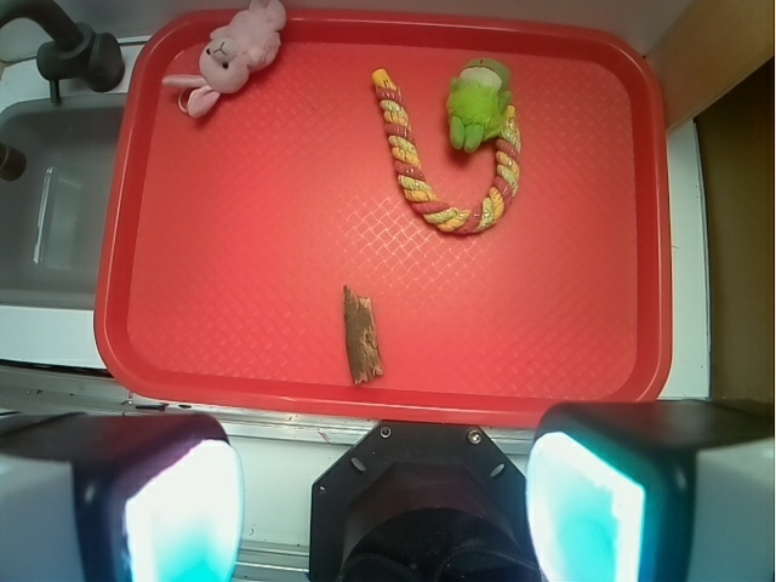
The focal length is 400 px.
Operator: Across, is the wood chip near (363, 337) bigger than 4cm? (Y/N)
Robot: N
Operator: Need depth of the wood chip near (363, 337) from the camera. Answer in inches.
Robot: 11in
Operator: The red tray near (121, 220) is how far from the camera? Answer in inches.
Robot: 11in
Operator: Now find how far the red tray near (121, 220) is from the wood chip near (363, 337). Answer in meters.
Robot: 0.20m
